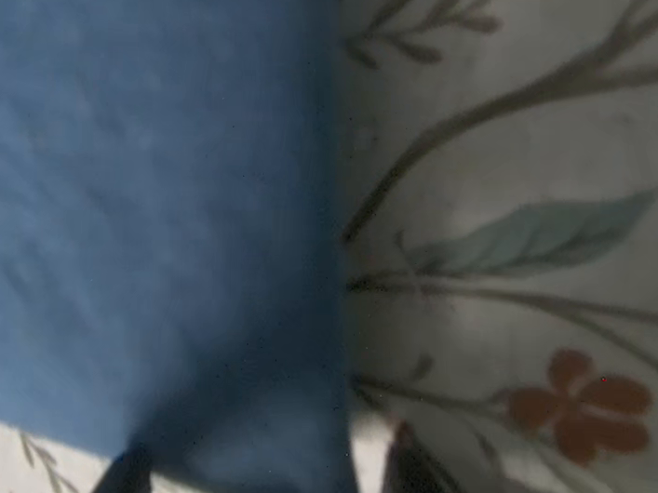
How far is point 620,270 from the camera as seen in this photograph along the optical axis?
3.03 inches

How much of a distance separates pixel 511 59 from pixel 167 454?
83mm

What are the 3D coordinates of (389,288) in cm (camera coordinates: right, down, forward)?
(0.8, 0.5, 8.9)

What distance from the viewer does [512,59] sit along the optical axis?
0.070 m

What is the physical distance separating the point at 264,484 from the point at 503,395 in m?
0.040

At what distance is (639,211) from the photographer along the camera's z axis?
0.240 ft

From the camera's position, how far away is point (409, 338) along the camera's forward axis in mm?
92

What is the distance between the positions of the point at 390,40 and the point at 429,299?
0.033 meters

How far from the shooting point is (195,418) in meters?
0.105

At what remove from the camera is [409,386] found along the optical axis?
0.095 metres

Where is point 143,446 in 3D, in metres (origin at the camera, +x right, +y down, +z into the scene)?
(-0.033, 0.031, 0.114)

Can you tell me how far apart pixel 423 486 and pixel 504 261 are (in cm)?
3.0

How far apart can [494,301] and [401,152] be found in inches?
0.85

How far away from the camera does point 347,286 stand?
91mm

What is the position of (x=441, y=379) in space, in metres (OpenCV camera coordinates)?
(0.015, 0.016, 0.093)

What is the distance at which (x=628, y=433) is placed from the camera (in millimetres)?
86

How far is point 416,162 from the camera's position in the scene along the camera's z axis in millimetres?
80

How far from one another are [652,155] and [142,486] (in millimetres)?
76
